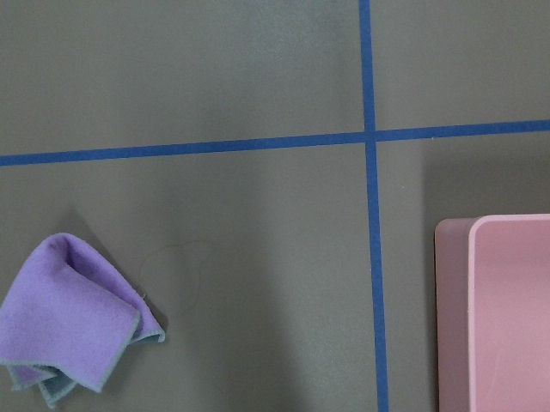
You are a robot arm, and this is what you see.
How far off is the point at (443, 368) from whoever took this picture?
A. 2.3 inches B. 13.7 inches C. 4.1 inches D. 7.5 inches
B
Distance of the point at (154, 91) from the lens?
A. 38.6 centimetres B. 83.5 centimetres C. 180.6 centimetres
A
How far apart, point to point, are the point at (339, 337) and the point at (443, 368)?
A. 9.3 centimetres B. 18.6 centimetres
A
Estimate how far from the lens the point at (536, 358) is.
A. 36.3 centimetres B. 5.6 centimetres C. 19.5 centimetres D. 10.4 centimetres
A
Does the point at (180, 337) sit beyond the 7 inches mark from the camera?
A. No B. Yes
B
